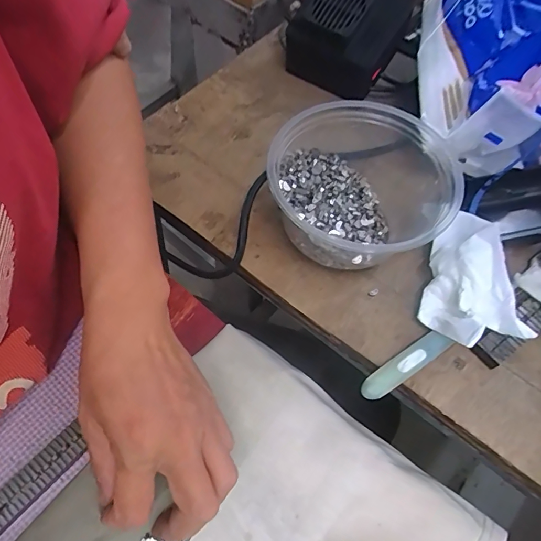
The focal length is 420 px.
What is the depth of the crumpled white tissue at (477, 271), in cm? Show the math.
Opposite edges: (467, 212), (467, 347)
Actual span ≈ 8.3 cm
Span in the image = 347 - 212 = 135 px
Depth = focal length × actual span / span in the image = 420 × 8.3 / 135 = 25.8 cm
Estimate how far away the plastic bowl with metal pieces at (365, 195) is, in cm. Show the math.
Opposite edges: (268, 184), (462, 184)
Actual span ≈ 13.0 cm
Span in the image = 462 - 268 = 194 px
Depth = focal length × actual span / span in the image = 420 × 13.0 / 194 = 28.1 cm
